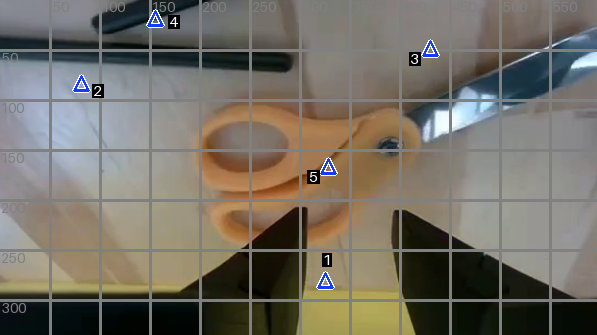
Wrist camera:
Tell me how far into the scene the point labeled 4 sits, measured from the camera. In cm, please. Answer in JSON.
{"value_cm": 9.1}

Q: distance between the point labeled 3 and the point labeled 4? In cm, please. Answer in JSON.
{"value_cm": 7.0}

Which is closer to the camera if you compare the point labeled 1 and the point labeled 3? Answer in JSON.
{"value": "point labeled 3"}

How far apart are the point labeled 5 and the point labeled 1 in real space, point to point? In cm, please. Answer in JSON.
{"value_cm": 6.9}

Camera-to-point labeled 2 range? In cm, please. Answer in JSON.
{"value_cm": 10.9}

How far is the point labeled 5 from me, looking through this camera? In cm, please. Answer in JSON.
{"value_cm": 10.8}

